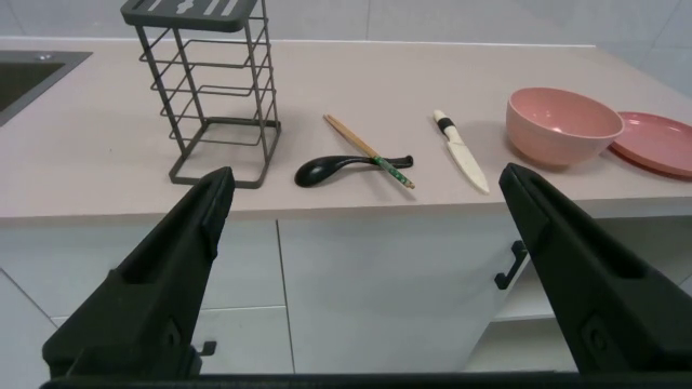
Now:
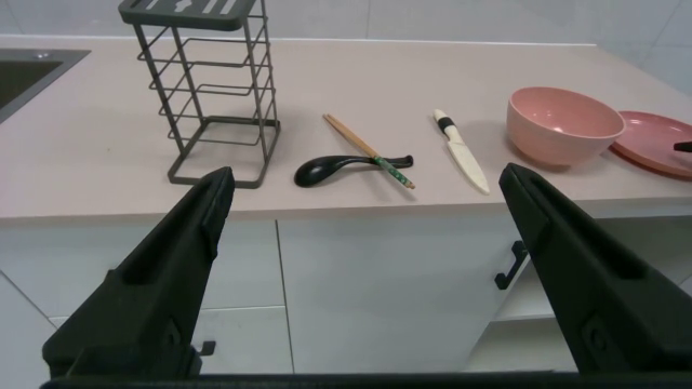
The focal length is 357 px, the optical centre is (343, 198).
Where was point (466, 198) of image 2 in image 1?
[466, 198]
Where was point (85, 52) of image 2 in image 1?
[87, 54]
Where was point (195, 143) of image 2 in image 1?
[196, 143]
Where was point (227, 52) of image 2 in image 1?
[228, 53]
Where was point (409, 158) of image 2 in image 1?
[409, 158]
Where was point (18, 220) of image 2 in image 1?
[21, 220]
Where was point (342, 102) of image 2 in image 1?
[342, 102]
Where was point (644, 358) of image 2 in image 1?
on the gripper
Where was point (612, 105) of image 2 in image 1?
[611, 106]
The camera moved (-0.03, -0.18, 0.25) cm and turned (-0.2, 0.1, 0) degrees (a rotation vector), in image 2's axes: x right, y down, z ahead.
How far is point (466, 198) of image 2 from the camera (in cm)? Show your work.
Same point in image 1: (466, 198)
Lens distortion: small
With the camera's turn undone = (466, 198) rotated by (0.2, -0.1, 0) degrees = (465, 197)
Shift in x = 465 - 466 = -1 px, too small to triangulate
Depth by eye ~ 44.8 cm
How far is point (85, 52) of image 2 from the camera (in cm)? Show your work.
Same point in image 1: (87, 54)
Lens distortion: small
With the camera's turn undone = (87, 54) rotated by (0.2, -0.1, 0) degrees = (86, 52)
Shift in x = 86 - 85 = 1 px, too small to triangulate
Depth by eye ~ 75.0 cm
